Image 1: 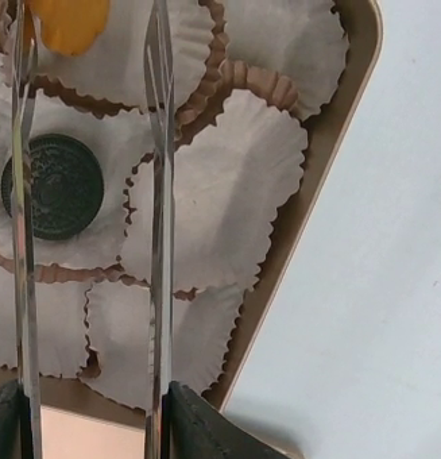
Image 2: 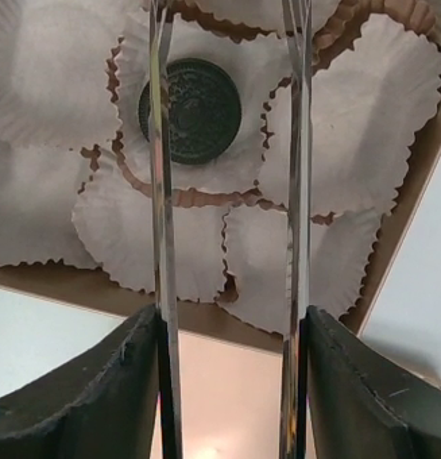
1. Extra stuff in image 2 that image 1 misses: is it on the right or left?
left
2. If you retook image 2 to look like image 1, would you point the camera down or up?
up
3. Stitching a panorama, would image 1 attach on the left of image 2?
no
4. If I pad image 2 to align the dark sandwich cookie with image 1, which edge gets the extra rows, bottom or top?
top
